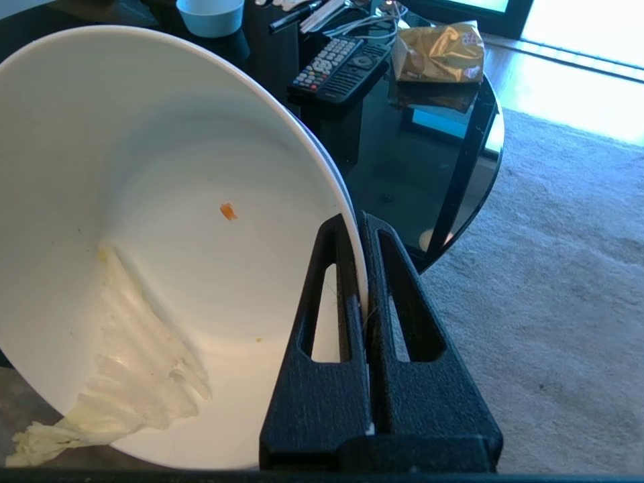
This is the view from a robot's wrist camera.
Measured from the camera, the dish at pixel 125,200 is 0.180 metres away.
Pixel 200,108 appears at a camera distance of 0.150 metres.
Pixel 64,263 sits 0.177 metres from the camera.
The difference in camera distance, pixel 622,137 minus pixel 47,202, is 1.137 metres.
